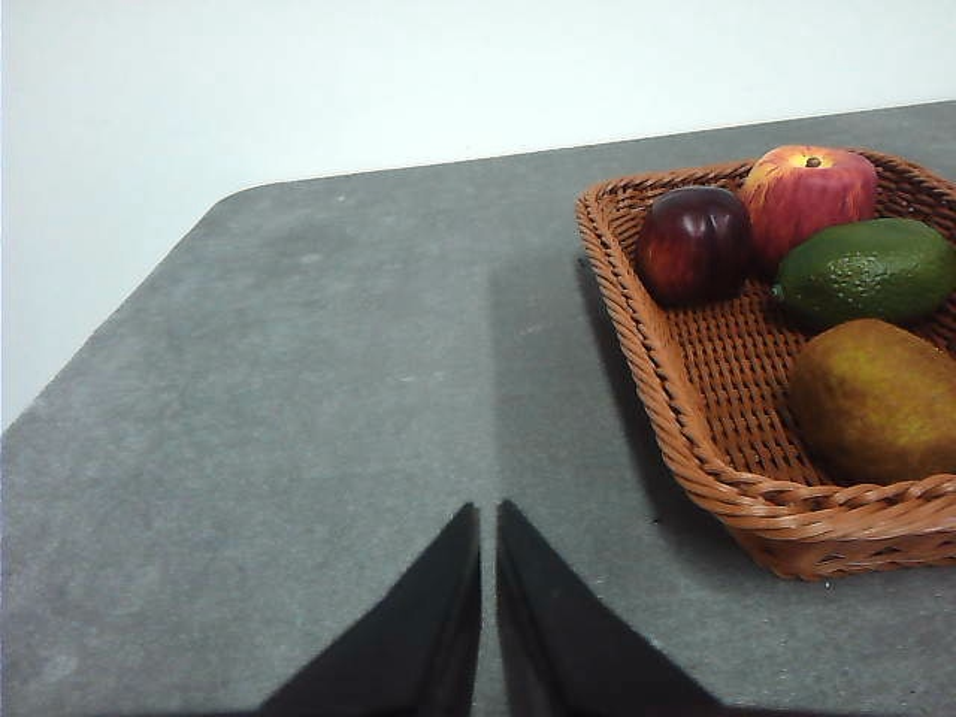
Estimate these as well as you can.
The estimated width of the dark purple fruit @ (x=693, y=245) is 0.060 meters.
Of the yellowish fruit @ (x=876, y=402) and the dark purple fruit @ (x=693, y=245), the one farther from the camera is the dark purple fruit.
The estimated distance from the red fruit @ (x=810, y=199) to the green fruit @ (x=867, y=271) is 0.058 meters.
